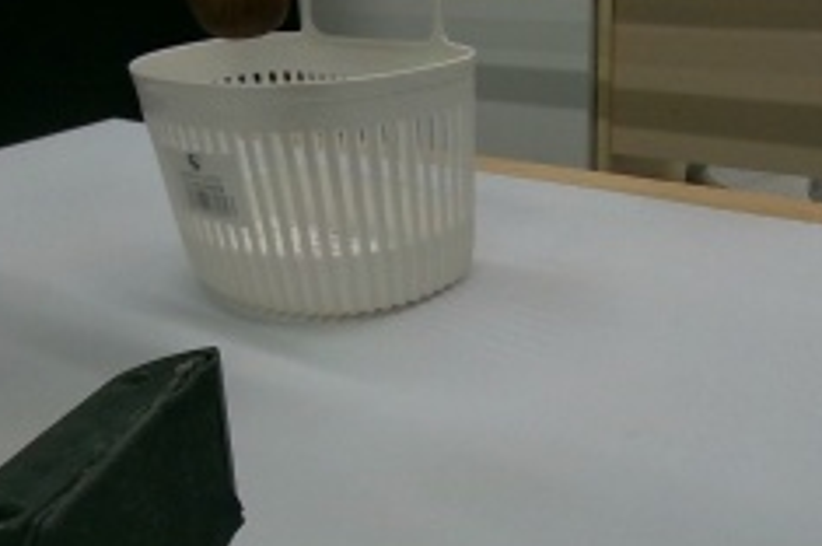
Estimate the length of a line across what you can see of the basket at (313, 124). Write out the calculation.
Physical size ≈ 13.8 cm
Edge pixels: (165, 175), (473, 79)
Size in the image = √((473 - 165)² + (175 - 79)²) = 323 px
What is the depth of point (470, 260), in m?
0.366
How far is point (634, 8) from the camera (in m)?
1.420
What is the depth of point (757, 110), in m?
1.402
